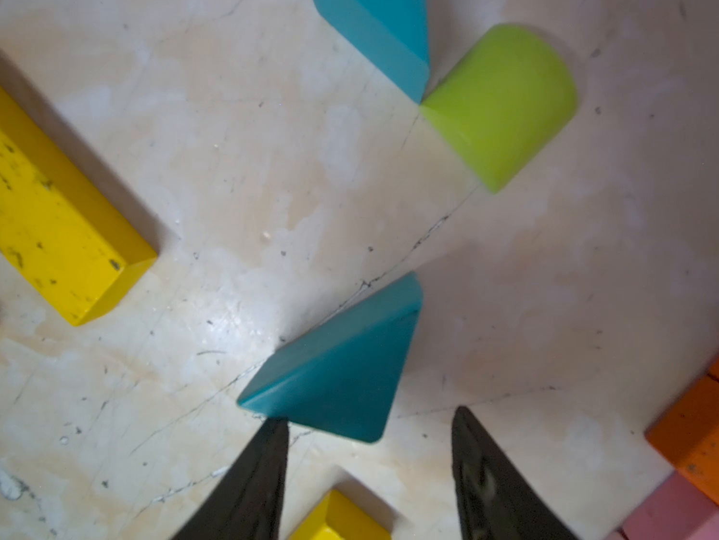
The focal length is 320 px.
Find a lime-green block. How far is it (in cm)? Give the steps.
Position in the image: (501, 105)
Edge pixels: (461, 60), (545, 143)
Size in pixels = √((545 - 461)² + (143 - 60)²) = 118 px
Actual size ≈ 3.2 cm
Distance = focal length · actual size / size in pixels = 320 · 3.2 / 118 = 8.7 cm
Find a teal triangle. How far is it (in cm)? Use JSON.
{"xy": [328, 380], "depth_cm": 8.6}
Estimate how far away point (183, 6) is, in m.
0.10
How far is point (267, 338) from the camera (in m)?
0.12
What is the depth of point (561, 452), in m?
0.12
